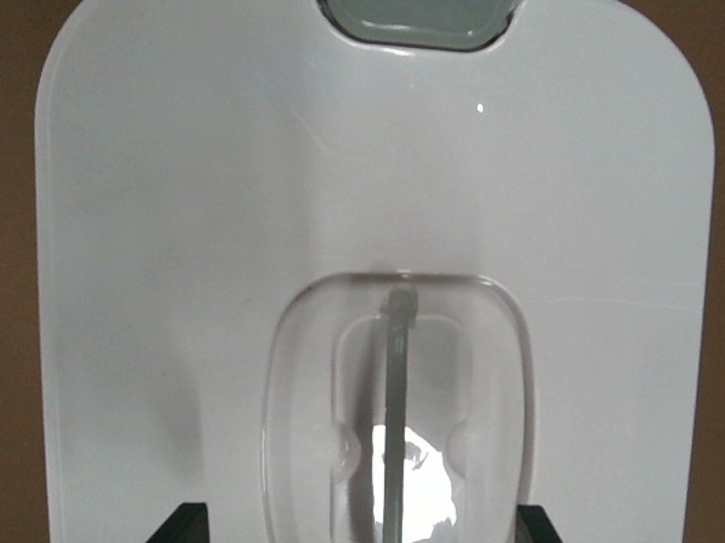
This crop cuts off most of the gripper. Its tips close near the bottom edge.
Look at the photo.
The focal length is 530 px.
Q1. After a 1 cm push forward along its pointing axis, is the end effector still shy of the recessed handle at (400,467)?
A1. yes

Q2. Which direction along the image's vertical axis must the gripper shift to point at the recessed handle at (400,467)?
A2. up

